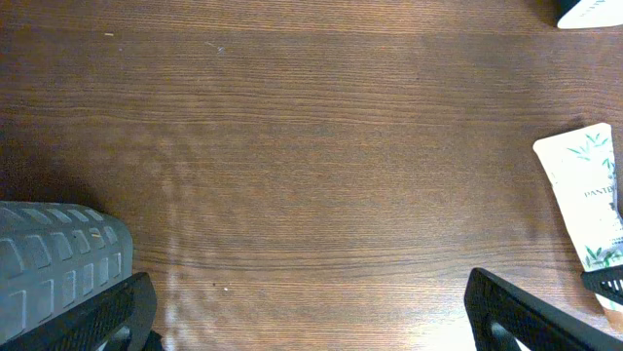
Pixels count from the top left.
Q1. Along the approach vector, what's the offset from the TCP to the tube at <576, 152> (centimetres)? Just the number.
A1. 26.2

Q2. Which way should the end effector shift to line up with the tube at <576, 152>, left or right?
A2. right

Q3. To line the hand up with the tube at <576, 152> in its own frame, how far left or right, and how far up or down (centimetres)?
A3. 30.1 right; 6.0 down

